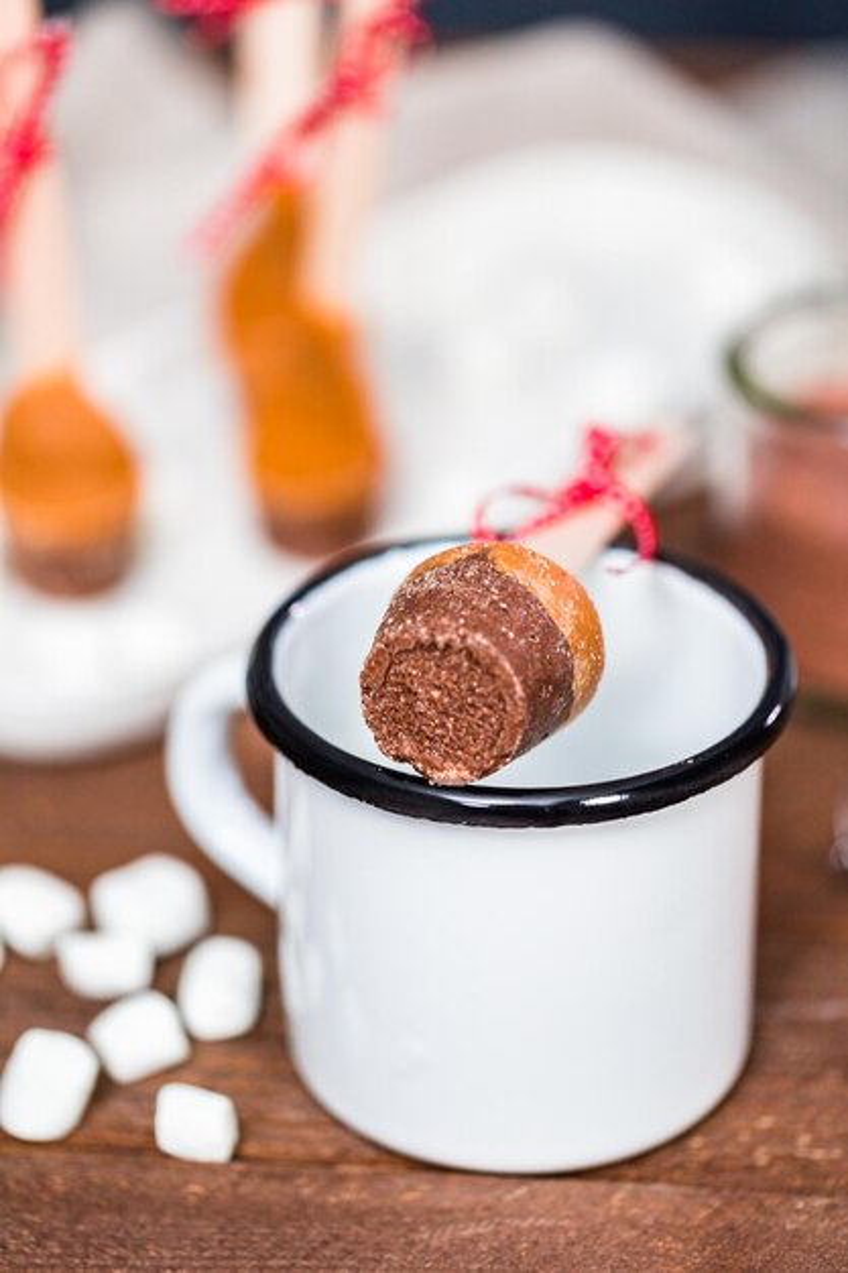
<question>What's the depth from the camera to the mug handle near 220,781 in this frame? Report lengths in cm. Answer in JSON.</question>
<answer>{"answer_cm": 52.5}</answer>
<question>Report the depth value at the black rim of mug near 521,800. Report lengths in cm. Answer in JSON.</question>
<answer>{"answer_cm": 45.8}</answer>
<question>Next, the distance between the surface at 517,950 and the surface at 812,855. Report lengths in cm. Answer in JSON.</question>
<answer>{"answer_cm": 11.8}</answer>
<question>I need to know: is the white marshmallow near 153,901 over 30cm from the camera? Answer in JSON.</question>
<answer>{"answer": true}</answer>
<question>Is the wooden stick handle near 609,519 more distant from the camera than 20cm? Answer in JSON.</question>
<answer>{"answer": true}</answer>
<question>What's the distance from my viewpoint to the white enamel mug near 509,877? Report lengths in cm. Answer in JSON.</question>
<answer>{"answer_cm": 46.8}</answer>
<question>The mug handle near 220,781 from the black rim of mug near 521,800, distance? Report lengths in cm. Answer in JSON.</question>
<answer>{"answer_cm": 8.2}</answer>
